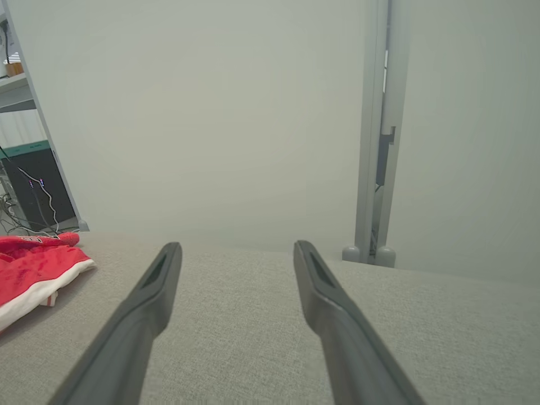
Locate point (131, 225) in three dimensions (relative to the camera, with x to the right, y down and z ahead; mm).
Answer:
(-471, 79, 894)

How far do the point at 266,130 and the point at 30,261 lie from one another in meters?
0.503

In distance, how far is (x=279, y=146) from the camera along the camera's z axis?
64.5 cm

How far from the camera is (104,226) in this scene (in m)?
0.943

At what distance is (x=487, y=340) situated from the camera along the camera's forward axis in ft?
0.849

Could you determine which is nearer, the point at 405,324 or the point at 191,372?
the point at 191,372

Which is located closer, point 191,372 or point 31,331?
point 191,372

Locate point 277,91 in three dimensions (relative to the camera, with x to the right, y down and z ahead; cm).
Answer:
(1.4, -23.9, 60.1)

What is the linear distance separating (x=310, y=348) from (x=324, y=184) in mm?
445

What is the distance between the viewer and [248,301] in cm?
30.6

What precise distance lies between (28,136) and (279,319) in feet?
7.412

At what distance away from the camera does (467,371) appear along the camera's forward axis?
0.225 metres

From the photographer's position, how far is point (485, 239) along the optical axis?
0.599m

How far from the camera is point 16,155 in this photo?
1.164 metres

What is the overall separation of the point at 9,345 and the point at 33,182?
54.93 inches

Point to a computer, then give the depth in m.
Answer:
[26, 185], 1.242 m

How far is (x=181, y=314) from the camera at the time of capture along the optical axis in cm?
28.5

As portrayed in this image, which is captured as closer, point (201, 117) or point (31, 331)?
point (31, 331)
